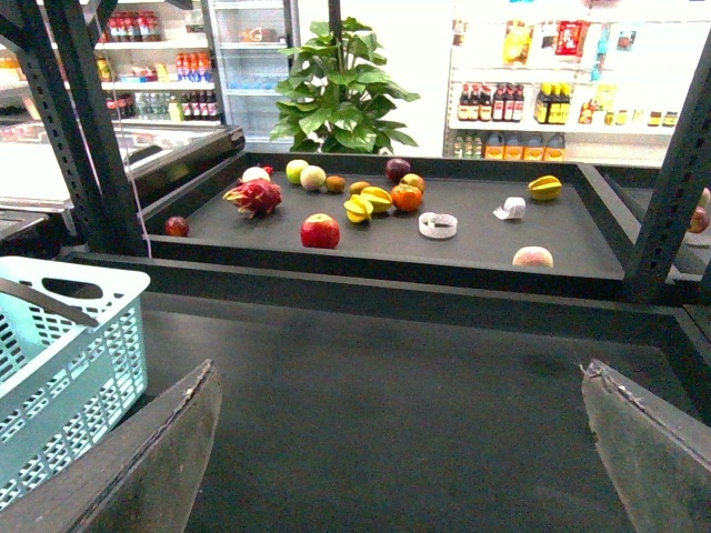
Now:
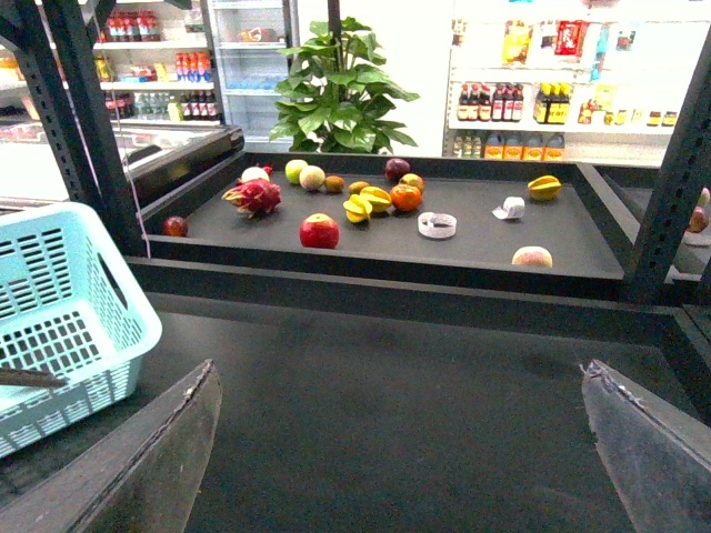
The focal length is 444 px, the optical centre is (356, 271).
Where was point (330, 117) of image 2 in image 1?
[331, 117]
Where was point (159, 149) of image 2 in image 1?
[160, 149]
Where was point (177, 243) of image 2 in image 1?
[178, 243]
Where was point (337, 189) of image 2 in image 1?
[337, 189]
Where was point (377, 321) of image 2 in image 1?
[377, 321]
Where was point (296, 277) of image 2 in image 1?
[296, 276]
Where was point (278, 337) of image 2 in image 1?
[279, 336]
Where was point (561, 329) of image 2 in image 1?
[562, 329]
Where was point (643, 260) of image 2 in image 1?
[644, 260]
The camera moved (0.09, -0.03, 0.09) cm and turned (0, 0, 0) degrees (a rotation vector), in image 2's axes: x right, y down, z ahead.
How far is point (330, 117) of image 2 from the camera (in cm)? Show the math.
Match in image 1: (331, 117)
Lens distortion: small
Corrected for the turn = (331, 117) rotated by (0, 0, 0) degrees = (331, 117)
Parallax in x = 331 - 330 = 1 px, too small to triangulate
Depth ≈ 230.8 cm
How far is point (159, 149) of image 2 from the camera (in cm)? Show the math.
Match in image 1: (160, 149)
Lens distortion: small
Corrected for the turn = (160, 149) rotated by (0, 0, 0) degrees = (160, 149)
Parallax in x = 160 - 159 = 1 px, too small to triangulate
Depth ≈ 136.5 cm
